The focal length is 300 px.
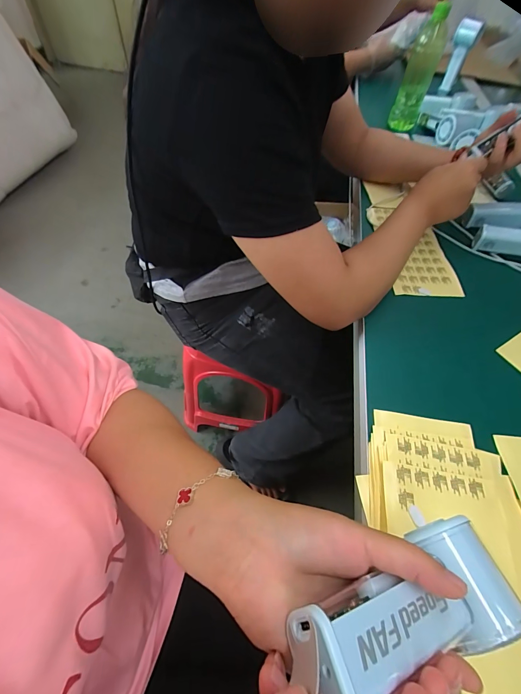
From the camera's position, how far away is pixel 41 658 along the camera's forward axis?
16.0 cm

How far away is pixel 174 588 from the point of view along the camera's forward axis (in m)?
0.349

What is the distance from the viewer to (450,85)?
0.911 m

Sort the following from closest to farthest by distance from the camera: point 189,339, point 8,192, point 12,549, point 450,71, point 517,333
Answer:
point 12,549 → point 517,333 → point 189,339 → point 450,71 → point 8,192

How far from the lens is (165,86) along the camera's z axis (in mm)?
378

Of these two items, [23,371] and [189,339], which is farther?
[189,339]

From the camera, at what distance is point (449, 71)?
880 mm

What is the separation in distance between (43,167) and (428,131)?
2423 millimetres

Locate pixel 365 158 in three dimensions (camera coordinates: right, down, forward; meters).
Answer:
(0.209, -0.374, 0.596)

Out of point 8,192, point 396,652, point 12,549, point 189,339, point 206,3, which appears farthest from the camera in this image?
point 8,192

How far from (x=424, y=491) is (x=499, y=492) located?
77mm

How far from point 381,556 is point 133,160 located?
0.494 metres

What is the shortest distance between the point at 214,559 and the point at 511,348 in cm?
43.8

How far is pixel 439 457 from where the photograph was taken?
0.989ft

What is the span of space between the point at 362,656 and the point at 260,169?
35.8 centimetres

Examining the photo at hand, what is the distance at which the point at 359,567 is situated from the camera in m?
0.162

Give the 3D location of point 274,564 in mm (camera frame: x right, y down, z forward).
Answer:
(7, 111, 152)

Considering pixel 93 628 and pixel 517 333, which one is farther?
pixel 517 333

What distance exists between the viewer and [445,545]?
0.607ft

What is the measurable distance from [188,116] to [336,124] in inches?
11.03

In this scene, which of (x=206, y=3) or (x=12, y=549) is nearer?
(x=12, y=549)

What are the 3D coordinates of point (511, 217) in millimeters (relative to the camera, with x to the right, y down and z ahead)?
(424, -220, 509)

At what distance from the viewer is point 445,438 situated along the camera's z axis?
1.039ft
